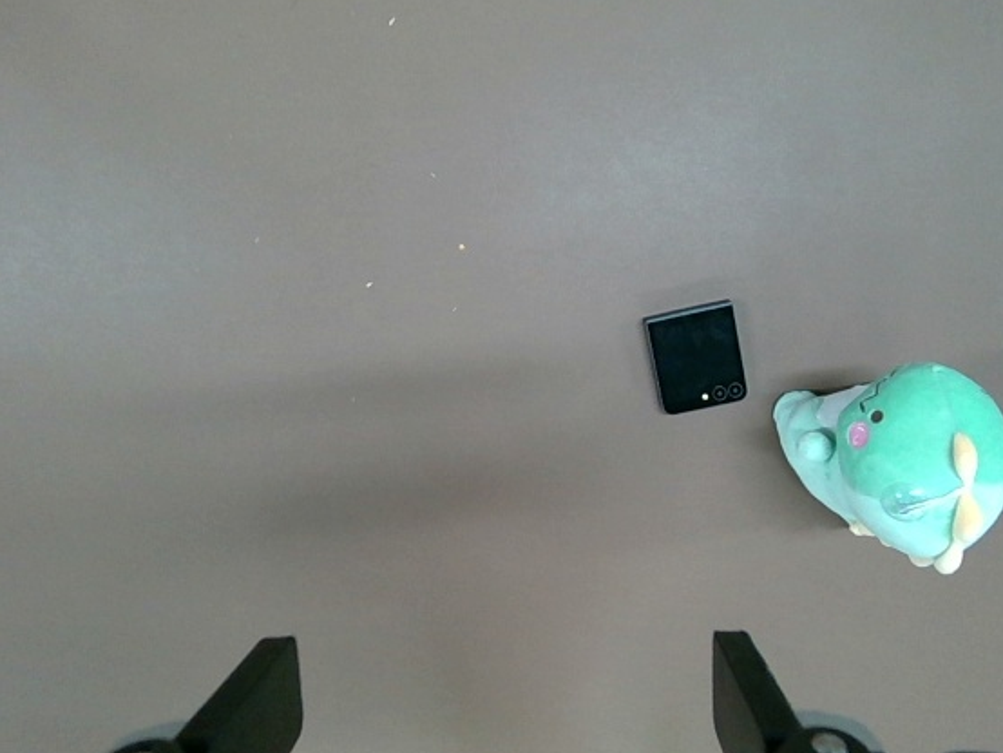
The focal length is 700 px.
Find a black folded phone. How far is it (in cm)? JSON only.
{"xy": [694, 359], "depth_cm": 57.2}
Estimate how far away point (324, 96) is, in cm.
54.6
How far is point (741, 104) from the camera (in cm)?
53.8
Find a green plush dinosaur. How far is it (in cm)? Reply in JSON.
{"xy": [904, 457], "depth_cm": 42.8}
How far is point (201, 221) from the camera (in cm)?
56.8
